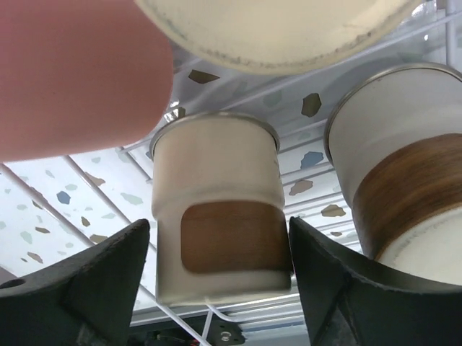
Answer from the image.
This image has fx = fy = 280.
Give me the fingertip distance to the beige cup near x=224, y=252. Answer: I'd put it at 1.5 in.
